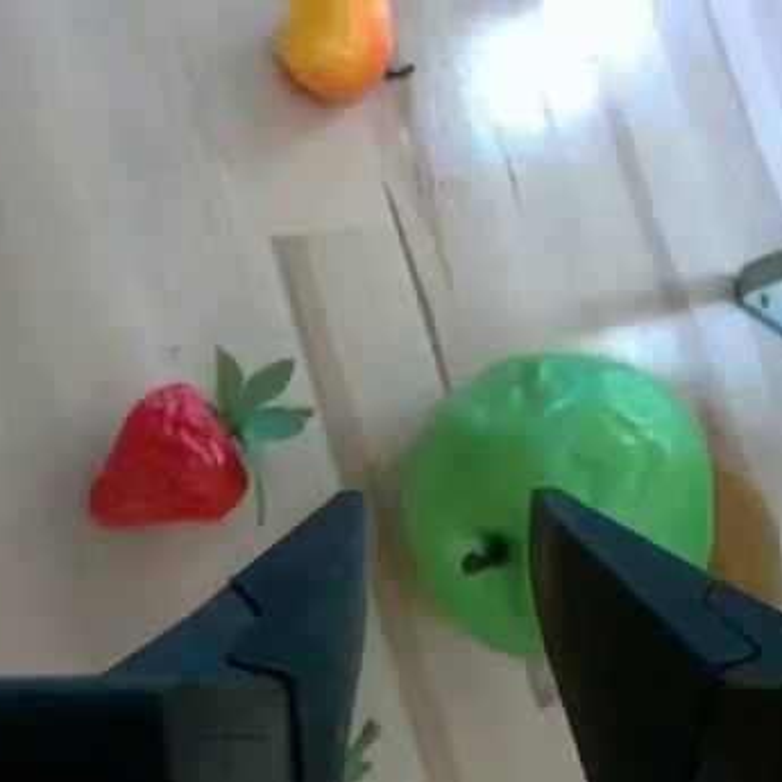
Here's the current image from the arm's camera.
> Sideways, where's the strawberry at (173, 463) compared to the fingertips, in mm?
Should be 56 mm left.
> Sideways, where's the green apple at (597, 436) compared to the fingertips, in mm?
Should be 32 mm right.
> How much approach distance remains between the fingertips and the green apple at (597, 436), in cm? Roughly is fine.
Roughly 5 cm ahead of the tips.
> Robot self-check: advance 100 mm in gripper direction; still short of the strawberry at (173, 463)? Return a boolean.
false
